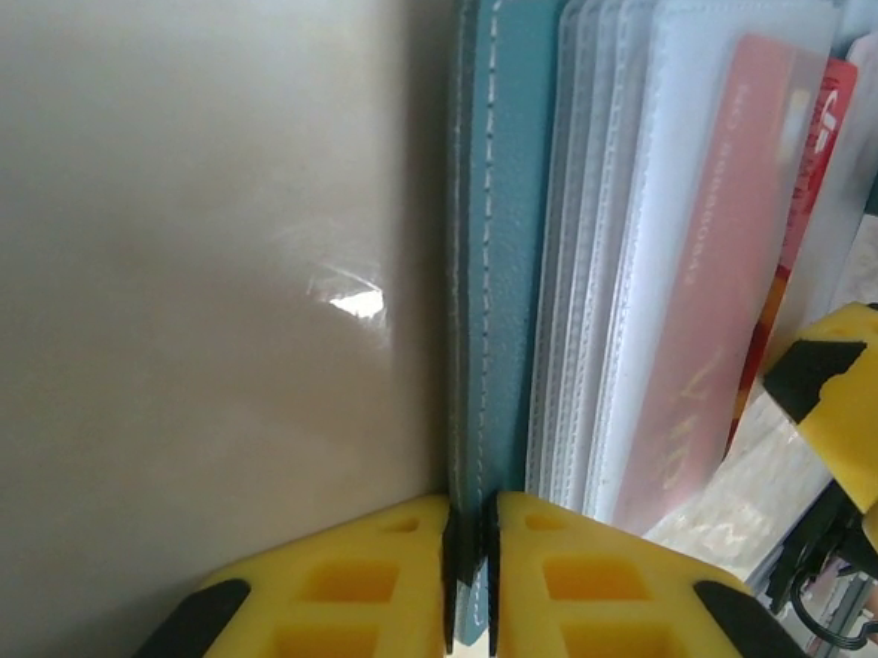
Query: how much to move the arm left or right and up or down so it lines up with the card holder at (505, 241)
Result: Right by 0.4 centimetres, up by 5.0 centimetres
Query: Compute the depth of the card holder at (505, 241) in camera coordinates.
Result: 6.5 centimetres
